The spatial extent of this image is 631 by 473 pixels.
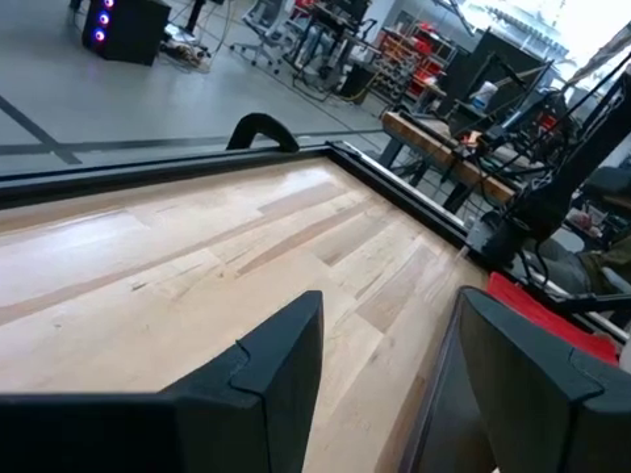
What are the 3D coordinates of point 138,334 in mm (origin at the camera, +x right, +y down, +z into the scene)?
(-116, 65, 293)

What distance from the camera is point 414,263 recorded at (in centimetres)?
60.0

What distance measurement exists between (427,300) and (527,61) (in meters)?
3.736

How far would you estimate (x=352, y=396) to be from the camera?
332 millimetres

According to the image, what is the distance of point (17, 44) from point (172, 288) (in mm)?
3432

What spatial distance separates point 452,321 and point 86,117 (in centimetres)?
265.5

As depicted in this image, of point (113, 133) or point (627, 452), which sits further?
point (113, 133)

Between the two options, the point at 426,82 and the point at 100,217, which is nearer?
the point at 100,217

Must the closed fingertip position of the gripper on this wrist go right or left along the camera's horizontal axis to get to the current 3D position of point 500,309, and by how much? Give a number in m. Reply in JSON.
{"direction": "right", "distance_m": 0.019}

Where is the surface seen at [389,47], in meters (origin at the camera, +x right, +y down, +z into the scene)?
(0.854, -2.154, 4.801)

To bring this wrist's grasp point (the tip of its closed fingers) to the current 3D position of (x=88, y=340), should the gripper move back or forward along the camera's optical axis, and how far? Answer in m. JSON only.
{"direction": "forward", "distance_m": 0.165}

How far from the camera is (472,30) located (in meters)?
4.431

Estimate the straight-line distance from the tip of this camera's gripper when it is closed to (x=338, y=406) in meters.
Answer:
0.235

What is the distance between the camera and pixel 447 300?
552 millimetres

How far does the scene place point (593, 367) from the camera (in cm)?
6.3

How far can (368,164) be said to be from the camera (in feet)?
2.801

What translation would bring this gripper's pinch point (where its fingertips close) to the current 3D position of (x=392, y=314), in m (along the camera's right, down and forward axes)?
(0.063, 0.065, 0.349)

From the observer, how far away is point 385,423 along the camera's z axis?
1.056 feet

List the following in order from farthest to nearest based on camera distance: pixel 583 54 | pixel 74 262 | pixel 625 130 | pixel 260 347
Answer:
pixel 583 54 > pixel 625 130 > pixel 74 262 > pixel 260 347

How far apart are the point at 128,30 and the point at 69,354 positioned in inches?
151.57

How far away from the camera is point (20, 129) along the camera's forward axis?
2.164 m

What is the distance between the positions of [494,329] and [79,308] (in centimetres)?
28.2

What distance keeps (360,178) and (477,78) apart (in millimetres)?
2961

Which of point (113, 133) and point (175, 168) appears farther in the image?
point (113, 133)

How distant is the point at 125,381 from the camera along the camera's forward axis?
26.1 cm

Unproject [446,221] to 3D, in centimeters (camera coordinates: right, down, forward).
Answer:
(25.2, -2.9, 79.7)

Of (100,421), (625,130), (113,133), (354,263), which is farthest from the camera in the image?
(113,133)
